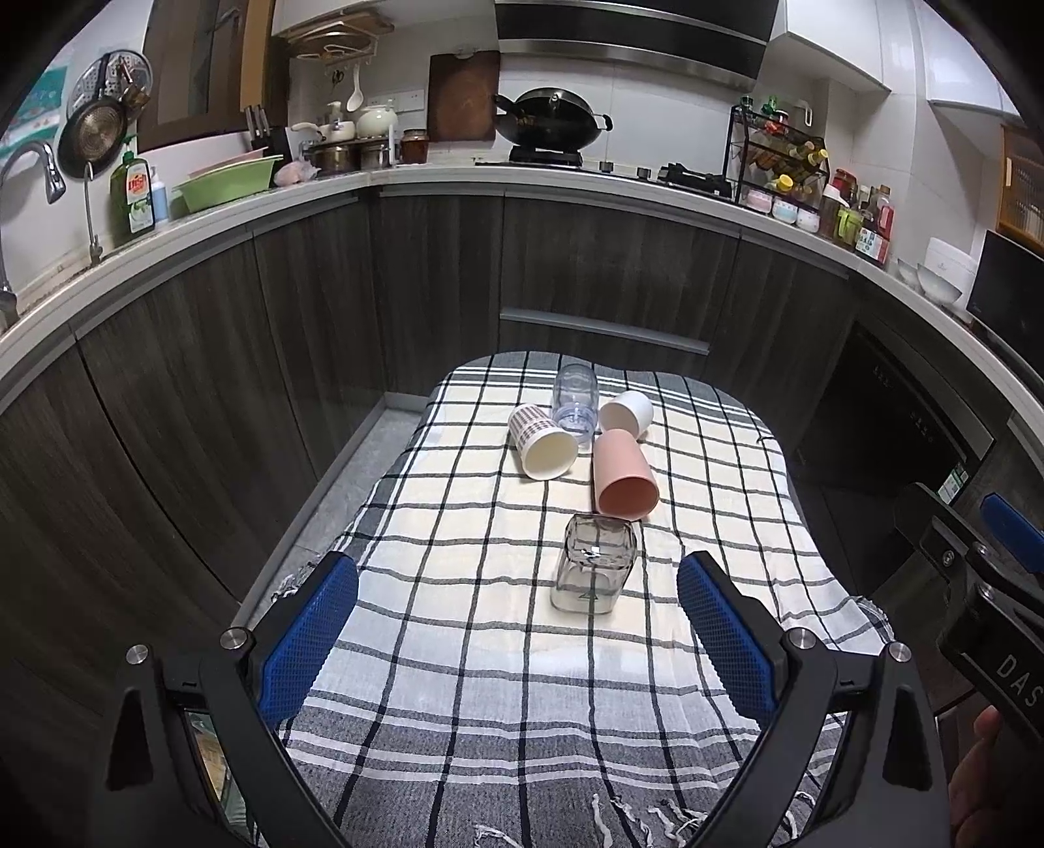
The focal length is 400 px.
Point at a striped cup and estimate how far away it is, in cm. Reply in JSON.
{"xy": [541, 441], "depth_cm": 48.1}
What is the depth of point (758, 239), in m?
0.770
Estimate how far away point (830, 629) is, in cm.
31.5
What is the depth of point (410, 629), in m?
0.326
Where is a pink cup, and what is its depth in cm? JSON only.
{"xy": [623, 473], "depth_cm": 43.1}
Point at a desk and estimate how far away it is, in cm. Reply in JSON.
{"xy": [457, 750], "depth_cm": 23.6}
